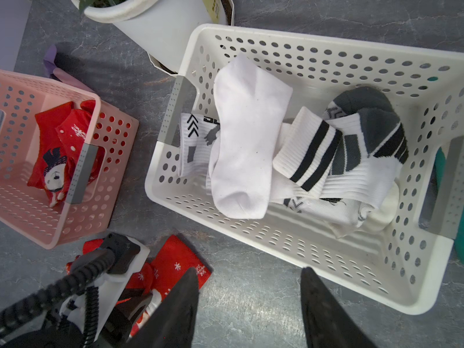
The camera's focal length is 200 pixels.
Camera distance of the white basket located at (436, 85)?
It's 19.6cm away.
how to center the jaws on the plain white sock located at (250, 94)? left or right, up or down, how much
I'd say 0.2cm to the right and 5.9cm up.
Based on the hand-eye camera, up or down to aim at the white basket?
Camera frame says up.
